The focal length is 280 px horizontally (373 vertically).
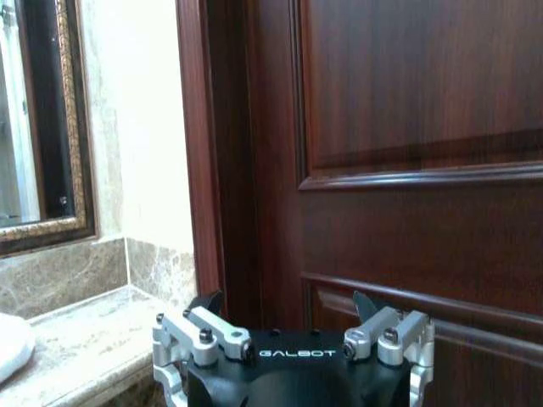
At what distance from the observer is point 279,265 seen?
566 millimetres

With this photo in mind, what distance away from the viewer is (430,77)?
1.211ft

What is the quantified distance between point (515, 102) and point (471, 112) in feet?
0.136

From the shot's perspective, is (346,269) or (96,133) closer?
(346,269)

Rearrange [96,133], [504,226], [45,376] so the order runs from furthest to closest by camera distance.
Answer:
[96,133] → [45,376] → [504,226]

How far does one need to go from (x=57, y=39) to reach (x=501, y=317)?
97.7 cm

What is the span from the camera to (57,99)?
2.254 feet

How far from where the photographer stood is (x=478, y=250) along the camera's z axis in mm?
350

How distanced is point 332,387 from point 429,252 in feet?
1.148

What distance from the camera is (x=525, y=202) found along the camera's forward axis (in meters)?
0.317

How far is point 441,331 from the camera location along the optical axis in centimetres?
38.4

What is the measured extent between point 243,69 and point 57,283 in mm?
613

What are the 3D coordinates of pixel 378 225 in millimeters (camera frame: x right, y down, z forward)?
(166, 22, 431)

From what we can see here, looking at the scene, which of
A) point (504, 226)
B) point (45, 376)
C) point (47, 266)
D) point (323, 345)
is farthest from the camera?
point (47, 266)

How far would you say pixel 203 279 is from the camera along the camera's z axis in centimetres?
55.2

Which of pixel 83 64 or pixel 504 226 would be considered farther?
pixel 83 64

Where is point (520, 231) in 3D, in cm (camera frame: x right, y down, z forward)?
(29.2, 2.2, 32.2)

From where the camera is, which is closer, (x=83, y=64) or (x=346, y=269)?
(x=346, y=269)

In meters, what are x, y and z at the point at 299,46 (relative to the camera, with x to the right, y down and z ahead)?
(0.049, -0.217, 0.495)

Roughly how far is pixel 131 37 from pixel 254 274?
61.2 centimetres

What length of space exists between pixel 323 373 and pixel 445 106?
0.361 m

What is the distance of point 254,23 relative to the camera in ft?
1.824

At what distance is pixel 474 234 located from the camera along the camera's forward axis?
1.152 ft
